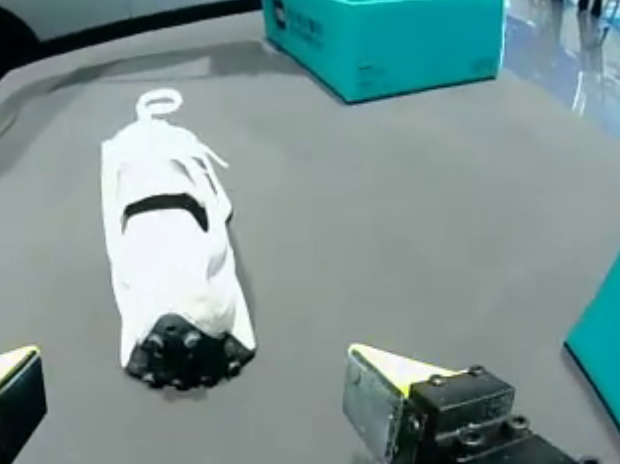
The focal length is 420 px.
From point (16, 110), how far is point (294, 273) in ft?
2.10

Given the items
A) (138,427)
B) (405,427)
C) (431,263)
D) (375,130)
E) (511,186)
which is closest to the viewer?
(405,427)

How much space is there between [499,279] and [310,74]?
457mm

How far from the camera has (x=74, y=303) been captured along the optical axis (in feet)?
1.01

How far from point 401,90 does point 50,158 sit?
1.645 feet

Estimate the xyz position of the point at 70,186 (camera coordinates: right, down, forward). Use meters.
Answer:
(-0.275, -0.052, 0.431)

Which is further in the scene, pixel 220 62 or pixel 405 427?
pixel 220 62

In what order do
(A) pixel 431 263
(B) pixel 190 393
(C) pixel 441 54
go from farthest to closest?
1. (C) pixel 441 54
2. (A) pixel 431 263
3. (B) pixel 190 393

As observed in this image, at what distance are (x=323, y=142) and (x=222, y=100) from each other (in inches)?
7.50

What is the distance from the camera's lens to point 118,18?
86.20 inches

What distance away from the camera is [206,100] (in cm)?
58.6

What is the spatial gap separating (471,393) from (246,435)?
7.62 inches

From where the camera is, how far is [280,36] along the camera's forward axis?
72.6 cm

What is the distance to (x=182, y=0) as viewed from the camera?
230.0cm

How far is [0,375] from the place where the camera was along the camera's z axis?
3.19 inches

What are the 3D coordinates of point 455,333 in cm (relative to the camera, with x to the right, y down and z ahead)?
(11.1, 7.4, 29.6)

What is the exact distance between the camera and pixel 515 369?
0.884ft

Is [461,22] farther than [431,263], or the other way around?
[461,22]

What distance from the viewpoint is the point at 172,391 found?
258mm

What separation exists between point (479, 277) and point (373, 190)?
14.2cm

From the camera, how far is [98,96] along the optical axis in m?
0.63

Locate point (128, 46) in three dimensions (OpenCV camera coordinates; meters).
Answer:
(-0.402, -0.433, 0.845)
